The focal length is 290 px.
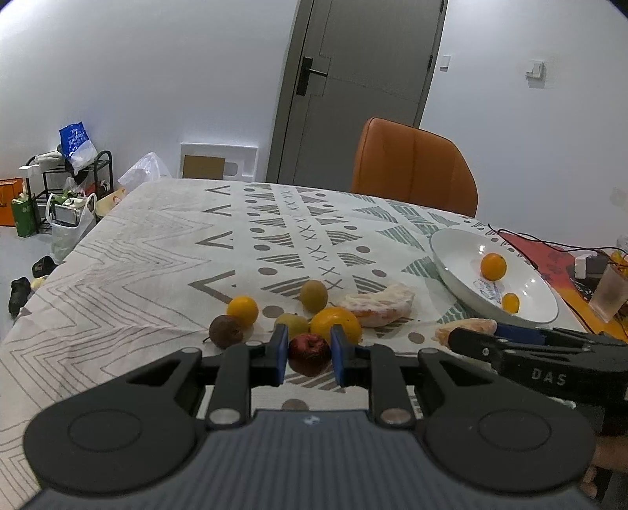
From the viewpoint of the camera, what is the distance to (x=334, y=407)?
0.178m

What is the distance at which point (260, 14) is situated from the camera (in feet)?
3.770

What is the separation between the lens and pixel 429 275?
341 millimetres

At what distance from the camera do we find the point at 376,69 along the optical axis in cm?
142.6

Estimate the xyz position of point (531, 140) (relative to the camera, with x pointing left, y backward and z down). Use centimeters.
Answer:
(-88.6, -84.9, -49.0)

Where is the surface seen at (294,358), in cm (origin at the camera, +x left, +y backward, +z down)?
(0.8, -12.6, 4.3)

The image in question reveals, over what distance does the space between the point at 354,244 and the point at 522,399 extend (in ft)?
1.043

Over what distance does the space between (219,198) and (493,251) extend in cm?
43.4

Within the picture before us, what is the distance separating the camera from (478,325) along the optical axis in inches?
8.17

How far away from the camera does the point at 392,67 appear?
1.429 metres

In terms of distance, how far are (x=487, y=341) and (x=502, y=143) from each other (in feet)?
4.128

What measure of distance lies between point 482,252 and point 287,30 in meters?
1.564

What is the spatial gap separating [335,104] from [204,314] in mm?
1633

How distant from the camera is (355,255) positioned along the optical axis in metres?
0.346

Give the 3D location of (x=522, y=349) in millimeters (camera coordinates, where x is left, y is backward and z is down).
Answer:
(-128, -137, 53)

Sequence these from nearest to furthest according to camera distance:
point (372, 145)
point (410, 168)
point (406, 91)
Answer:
point (372, 145), point (410, 168), point (406, 91)

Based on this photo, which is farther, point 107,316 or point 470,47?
point 470,47

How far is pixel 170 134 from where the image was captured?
144.1 centimetres

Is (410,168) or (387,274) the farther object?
(410,168)

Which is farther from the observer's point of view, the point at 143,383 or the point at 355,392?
the point at 355,392

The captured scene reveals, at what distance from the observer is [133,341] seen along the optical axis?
18.2 cm

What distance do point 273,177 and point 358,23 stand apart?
3.598ft

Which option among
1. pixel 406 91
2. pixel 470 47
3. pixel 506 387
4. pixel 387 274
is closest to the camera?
pixel 506 387
